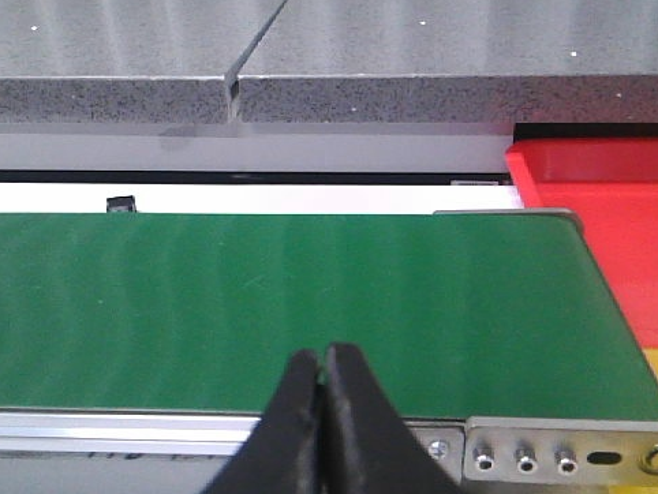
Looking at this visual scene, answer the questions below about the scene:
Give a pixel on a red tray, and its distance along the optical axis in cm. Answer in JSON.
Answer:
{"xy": [653, 239], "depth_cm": 47.0}

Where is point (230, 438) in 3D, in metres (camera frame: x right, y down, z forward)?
(-0.037, 0.071, 0.254)

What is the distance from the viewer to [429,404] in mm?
251

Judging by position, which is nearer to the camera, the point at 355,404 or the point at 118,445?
the point at 355,404

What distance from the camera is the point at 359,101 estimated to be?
51.1cm

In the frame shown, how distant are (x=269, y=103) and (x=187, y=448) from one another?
321 mm

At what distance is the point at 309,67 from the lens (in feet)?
1.721

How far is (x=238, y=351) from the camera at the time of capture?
280mm

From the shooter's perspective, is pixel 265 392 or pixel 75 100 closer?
pixel 265 392

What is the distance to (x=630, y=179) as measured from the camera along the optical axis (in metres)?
0.533

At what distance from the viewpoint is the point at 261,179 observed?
57.2 centimetres

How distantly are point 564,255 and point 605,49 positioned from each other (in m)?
0.277

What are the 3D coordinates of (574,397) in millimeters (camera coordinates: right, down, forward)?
(90, 55, 251)

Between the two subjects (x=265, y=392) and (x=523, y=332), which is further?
(x=523, y=332)

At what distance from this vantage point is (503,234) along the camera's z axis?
1.150 ft

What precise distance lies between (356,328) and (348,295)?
24mm

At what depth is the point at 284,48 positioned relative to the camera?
572 mm

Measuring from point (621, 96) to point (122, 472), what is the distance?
418 mm
